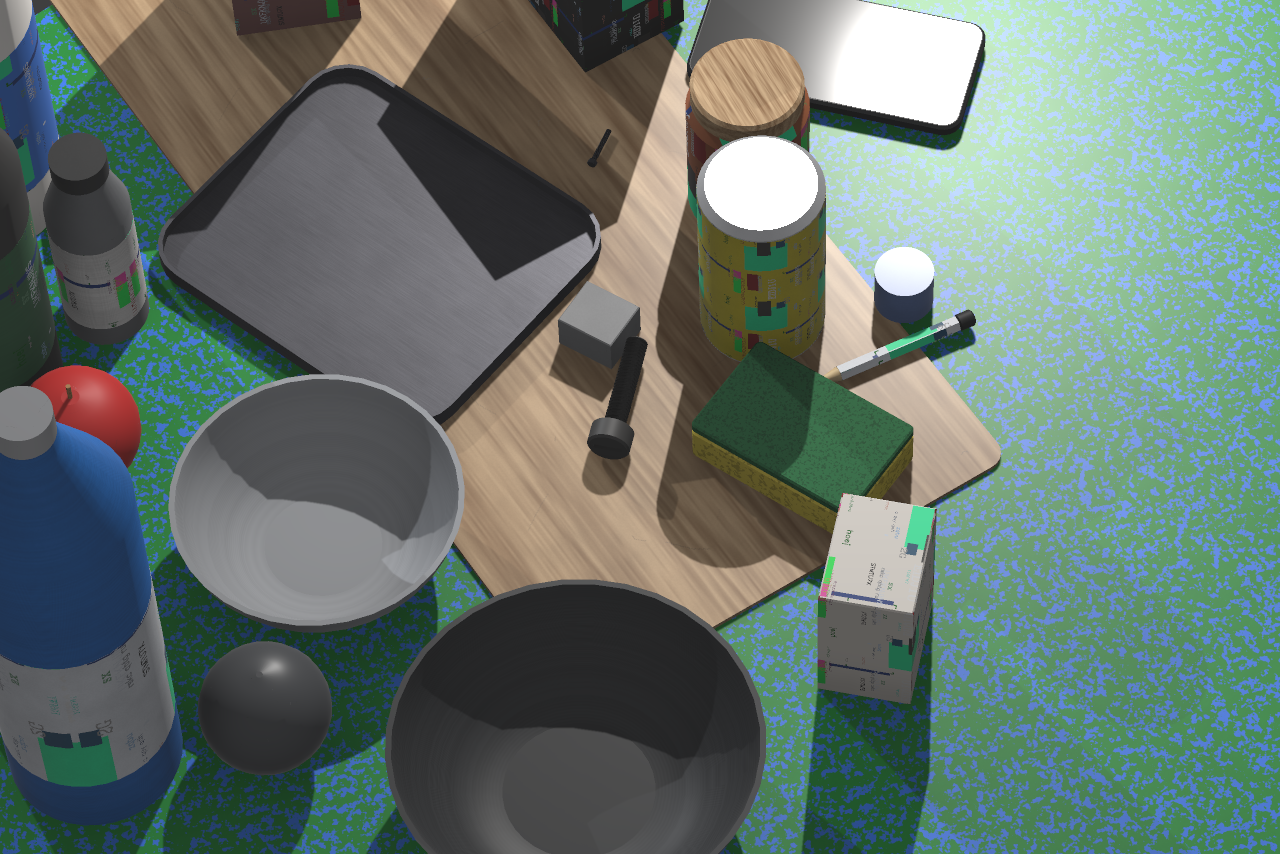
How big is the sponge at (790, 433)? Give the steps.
Actual size ≈ 10.2 cm
Edges: (717, 391), (888, 489)
Size in pixels = √((888 − 717)² + (489 − 391)²) = 197 px
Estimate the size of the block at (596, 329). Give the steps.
Actual size ≈ 3.5 cm
Edges: (584, 355), (614, 295)
Size in pixels = √((614 − 584)² + (355 − 295)²) = 67 px
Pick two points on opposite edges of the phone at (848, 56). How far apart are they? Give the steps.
Actual size ≈ 15.3 cm
Edges: (699, 25), (973, 82)
Size in pixels = √((973 − 699)² + (82 − 25)²) = 280 px
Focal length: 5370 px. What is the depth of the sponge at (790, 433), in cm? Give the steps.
Depth = focal length × actual size ÷ size in pixels = 5370 × 10.2 ÷ 197 = 278.0 cm
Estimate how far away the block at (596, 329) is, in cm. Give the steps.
Depth = focal length × actual size ÷ size in pixels = 5370 × 3.5 ÷ 67 = 280.5 cm
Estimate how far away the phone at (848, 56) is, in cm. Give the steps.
Depth = focal length × actual size ÷ size in pixels = 5370 × 15.3 ÷ 280 = 293.4 cm
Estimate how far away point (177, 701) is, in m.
2.717
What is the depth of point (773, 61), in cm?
279.1
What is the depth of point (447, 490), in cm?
274.0
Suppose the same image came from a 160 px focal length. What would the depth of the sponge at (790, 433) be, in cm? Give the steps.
Depth = focal length × actual size ÷ size in pixels = 160 × 10.2 ÷ 197 = 8.3 cm
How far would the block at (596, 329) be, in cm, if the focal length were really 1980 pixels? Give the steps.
Depth = focal length × actual size ÷ size in pixels = 1980 × 3.5 ÷ 67 = 103.4 cm
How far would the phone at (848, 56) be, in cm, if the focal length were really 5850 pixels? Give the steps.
Depth = focal length × actual size ÷ size in pixels = 5850 × 15.3 ÷ 280 = 319.7 cm
